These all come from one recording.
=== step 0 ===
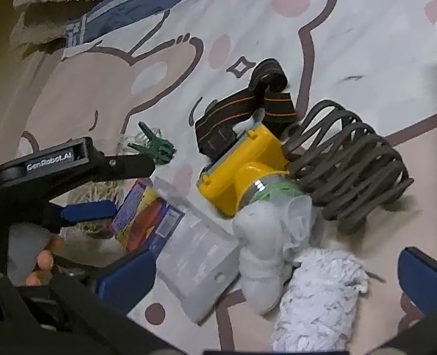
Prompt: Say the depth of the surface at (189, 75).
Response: 45.0 cm

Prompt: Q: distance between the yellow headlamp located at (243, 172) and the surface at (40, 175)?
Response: 14.9 cm

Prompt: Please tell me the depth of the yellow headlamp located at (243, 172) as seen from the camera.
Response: 28.5 cm

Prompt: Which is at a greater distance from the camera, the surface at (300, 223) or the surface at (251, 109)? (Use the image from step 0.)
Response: the surface at (251, 109)

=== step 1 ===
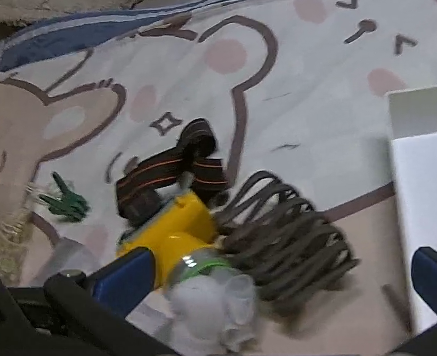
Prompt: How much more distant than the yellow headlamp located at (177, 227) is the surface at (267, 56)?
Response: 10.8 cm

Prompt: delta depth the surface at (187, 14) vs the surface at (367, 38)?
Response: 9.4 cm

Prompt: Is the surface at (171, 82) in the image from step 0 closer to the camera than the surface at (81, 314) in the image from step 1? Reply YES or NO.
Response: NO

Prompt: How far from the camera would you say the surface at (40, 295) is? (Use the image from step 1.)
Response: 8.8 cm

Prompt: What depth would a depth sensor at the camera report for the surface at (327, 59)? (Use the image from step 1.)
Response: 36.0 cm

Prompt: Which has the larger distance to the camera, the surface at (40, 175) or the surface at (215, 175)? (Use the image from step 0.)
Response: the surface at (215, 175)

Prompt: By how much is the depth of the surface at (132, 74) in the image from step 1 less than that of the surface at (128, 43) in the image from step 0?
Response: 10.0 cm

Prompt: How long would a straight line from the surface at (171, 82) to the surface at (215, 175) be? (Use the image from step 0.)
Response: 21.3 cm

